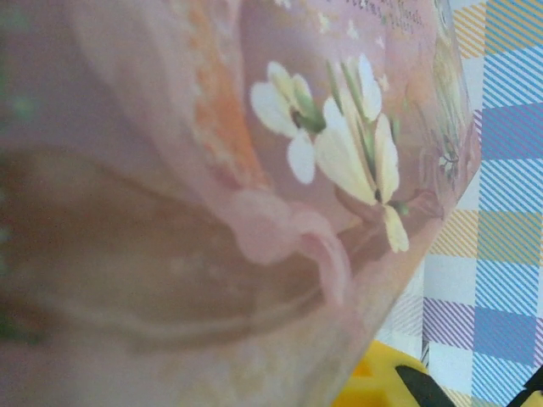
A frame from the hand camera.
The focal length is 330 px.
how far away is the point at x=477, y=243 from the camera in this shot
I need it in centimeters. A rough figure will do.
Roughly 59 cm
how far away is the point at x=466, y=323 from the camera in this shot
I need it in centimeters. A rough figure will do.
Roughly 62 cm
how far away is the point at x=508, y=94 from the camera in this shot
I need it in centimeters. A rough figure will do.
Roughly 55 cm
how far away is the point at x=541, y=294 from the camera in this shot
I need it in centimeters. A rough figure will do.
Roughly 55 cm
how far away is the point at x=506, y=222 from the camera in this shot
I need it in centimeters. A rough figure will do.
Roughly 57 cm
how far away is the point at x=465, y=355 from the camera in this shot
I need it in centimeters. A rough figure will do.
Roughly 62 cm
